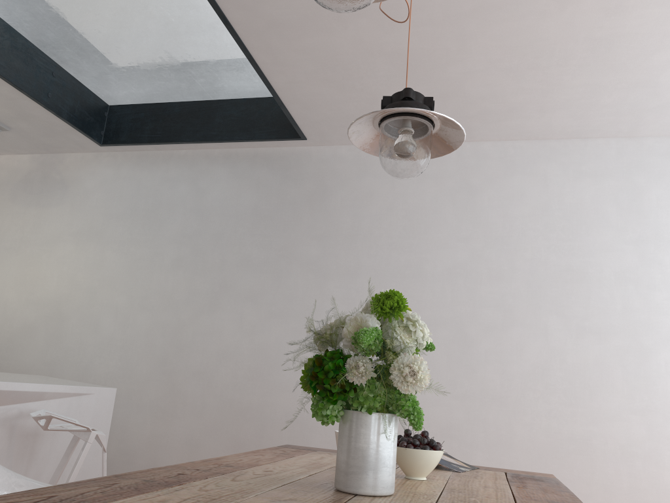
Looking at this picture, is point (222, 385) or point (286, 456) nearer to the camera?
point (286, 456)

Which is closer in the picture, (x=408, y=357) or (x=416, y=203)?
(x=408, y=357)

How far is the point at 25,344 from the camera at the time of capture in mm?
3970

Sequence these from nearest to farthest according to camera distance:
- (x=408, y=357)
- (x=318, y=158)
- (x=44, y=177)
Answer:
(x=408, y=357)
(x=318, y=158)
(x=44, y=177)

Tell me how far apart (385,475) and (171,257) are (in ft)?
9.63

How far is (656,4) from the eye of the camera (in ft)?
7.41

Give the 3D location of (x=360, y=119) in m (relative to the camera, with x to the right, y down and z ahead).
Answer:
(0.08, -0.40, 1.77)

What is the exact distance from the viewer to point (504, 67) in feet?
9.04

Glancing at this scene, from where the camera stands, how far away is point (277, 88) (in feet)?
10.3

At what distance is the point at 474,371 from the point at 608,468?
2.61 ft

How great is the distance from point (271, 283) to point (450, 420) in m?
1.34

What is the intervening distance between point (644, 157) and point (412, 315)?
104 inches

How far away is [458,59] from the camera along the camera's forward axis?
8.94 ft

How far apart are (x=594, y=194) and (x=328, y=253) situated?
5.18 ft

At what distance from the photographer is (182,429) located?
3.54m

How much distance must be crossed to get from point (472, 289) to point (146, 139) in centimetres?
240

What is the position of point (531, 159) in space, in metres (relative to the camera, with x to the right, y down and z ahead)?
(1.16, -0.54, 3.44)

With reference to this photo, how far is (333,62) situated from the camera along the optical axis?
2840mm

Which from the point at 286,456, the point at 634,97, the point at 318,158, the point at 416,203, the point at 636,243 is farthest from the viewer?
the point at 318,158

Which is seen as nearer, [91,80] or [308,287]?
[308,287]

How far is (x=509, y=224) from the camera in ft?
11.1

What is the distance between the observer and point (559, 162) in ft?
11.1

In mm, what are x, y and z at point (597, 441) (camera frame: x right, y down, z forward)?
(1344, 975, 2976)
